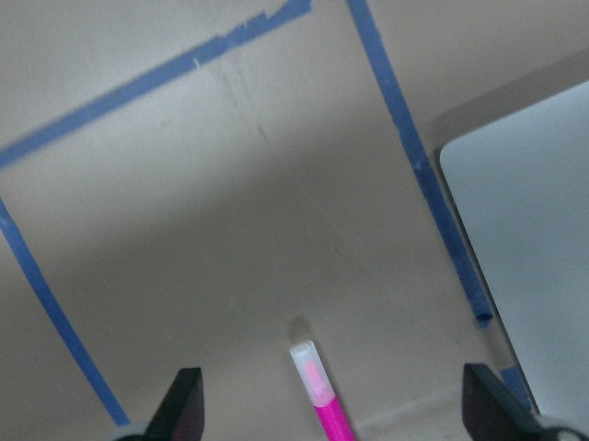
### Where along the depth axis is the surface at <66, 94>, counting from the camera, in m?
0.260 meters

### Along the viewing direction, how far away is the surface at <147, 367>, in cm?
29.1 centimeters

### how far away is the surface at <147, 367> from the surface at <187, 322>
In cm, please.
4.4 centimeters

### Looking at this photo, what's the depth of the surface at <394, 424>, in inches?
11.3 inches

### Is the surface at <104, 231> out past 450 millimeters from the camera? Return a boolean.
False

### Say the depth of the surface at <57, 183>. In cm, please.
27.1 centimeters

